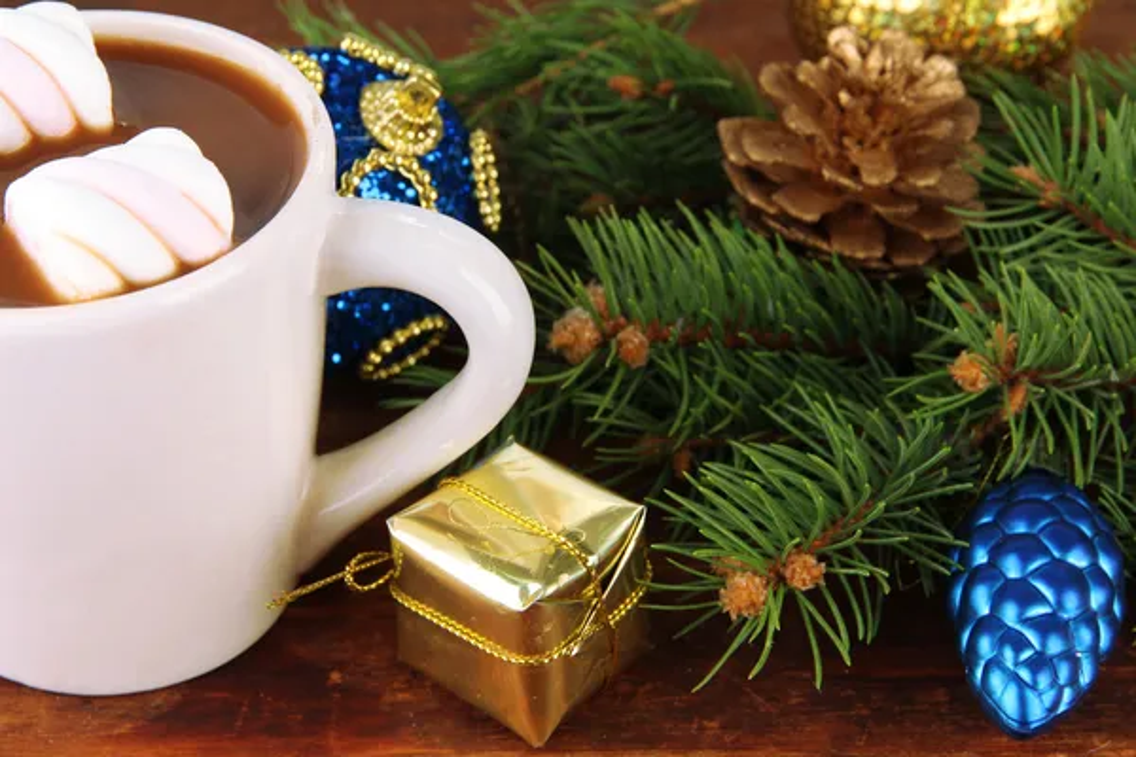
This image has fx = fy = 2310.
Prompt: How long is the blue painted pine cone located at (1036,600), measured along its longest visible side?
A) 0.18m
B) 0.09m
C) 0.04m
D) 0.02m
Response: C

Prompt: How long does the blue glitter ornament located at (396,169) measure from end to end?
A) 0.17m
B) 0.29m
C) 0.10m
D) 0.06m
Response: D

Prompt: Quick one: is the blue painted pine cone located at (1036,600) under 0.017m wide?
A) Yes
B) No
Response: B

